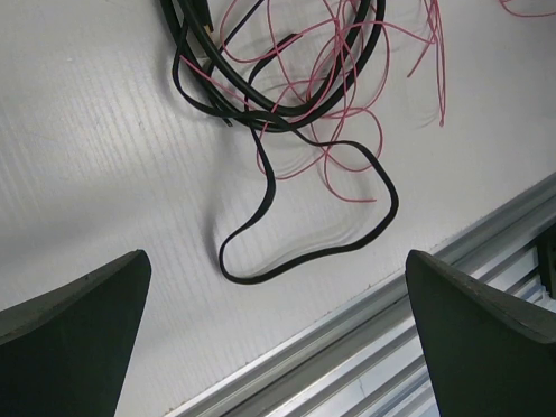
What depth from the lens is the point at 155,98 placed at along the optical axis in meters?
0.22

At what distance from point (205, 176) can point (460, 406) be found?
0.17 metres

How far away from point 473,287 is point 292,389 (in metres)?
0.21

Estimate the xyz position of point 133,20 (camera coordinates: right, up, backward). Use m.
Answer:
(-0.069, 0.090, -0.210)

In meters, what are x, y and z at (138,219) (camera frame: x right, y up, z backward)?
(-0.071, -0.005, -0.224)

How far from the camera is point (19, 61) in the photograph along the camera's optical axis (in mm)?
190

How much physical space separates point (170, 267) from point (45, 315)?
0.15 m

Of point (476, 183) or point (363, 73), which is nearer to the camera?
point (363, 73)

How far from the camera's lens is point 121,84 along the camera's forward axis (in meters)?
0.21

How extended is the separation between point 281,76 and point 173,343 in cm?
16.2

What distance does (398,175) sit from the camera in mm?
308

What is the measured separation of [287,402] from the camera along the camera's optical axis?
28.7 centimetres

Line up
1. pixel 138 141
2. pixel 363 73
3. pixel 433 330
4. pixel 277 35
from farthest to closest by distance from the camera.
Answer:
pixel 363 73
pixel 277 35
pixel 138 141
pixel 433 330

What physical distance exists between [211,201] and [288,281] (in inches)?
2.90

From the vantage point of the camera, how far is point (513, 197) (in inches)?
15.00

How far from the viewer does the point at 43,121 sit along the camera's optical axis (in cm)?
19.7

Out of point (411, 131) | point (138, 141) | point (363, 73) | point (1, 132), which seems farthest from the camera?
point (411, 131)

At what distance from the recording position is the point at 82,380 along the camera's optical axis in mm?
101

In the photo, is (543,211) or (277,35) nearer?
(277,35)

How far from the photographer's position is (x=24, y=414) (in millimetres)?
78

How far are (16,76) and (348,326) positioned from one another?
0.803 feet

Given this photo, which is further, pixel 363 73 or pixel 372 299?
pixel 372 299

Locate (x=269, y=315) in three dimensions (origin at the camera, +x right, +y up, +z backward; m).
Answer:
(-0.005, -0.066, -0.271)
